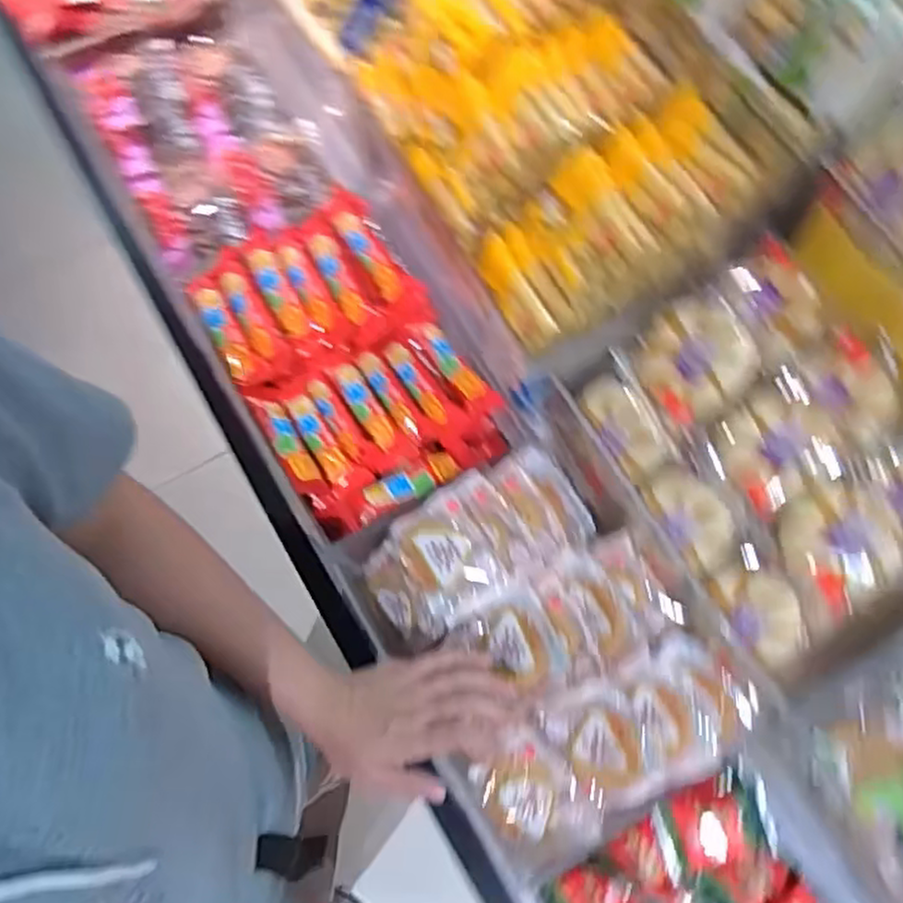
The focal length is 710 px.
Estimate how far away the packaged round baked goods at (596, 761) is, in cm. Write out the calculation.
Endpoints: (490, 822), (730, 673)
Real size: about 21.6 cm
Size in the image = sqrt((730 - 490)^2 + (822 - 673)^2) = 282 px
Depth = focal length * real size / size in the image = 710 * 21.6 / 282 = 54.4 cm
